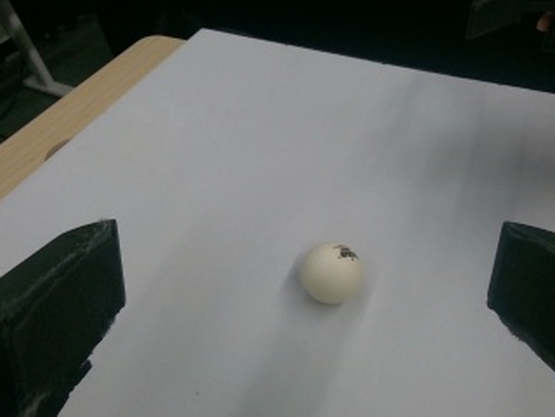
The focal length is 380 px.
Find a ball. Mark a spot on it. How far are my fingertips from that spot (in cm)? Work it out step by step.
Where the fingertips would meet: pixel (304, 233), depth ≈ 11.4 cm
Ball: pixel (330, 271), depth ≈ 23.1 cm
Ahead = object depth − fingertip depth = 23.1 − 11.4 = 11.7 cm
Right of the fingertips ≈ 2.6 cm
Down from the fingertips ≈ 3.1 cm
Distance = √(ahead² + right² + down²) = √(11.7² + 2.6² + 3.1²) = 12.4 cm
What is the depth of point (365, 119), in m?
0.377
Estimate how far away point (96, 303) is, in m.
0.075
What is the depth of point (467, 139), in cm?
35.1
